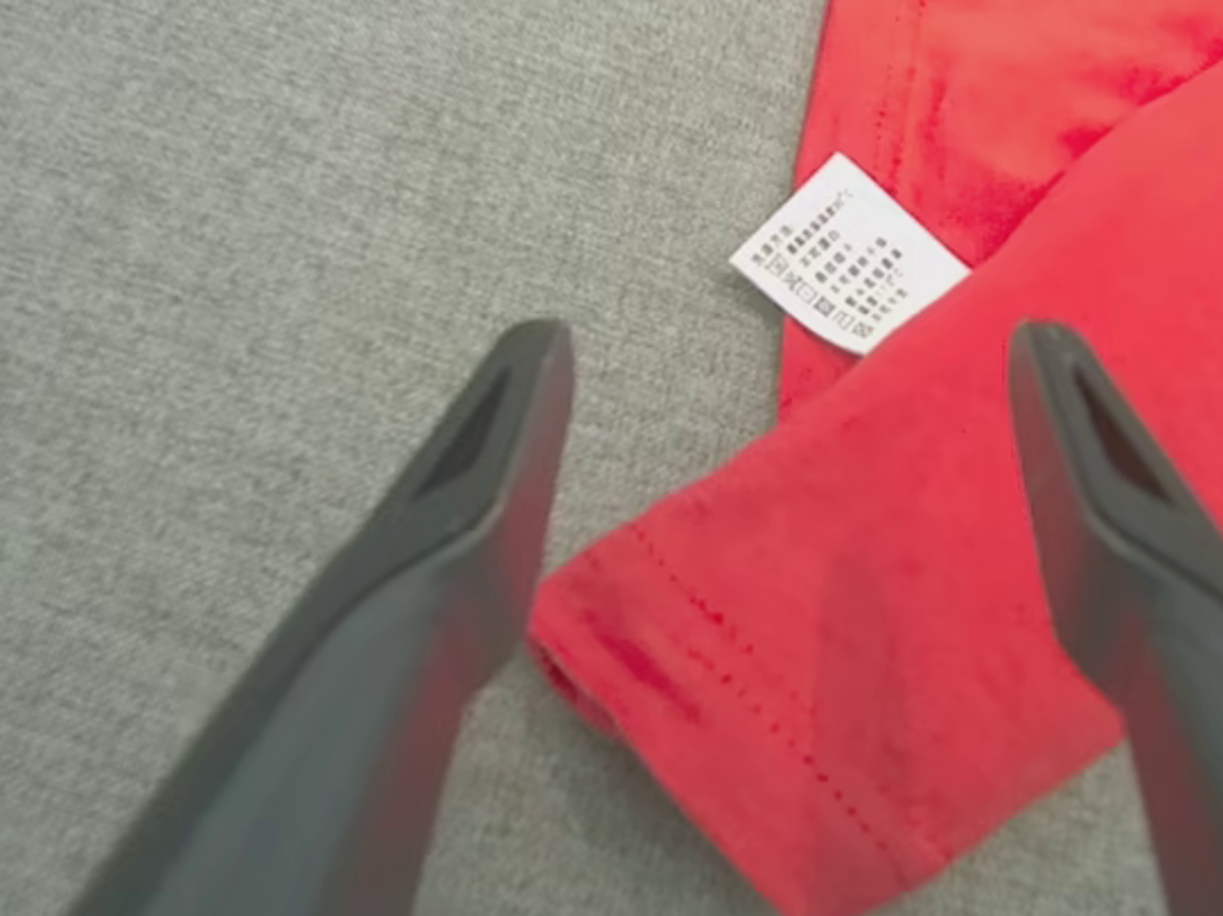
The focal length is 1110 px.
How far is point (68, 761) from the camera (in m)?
0.116
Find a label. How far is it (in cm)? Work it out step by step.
Position in the image: (851, 267)
Opposite edges: (787, 204), (903, 320)
Size in pixels = √((903 - 787)² + (320 - 204)²) = 164 px
True size ≈ 2.5 cm
Distance = focal length · true size / size in pixels = 1110 · 2.5 / 164 = 16.9 cm
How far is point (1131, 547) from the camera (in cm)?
7.9
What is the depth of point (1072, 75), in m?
0.200
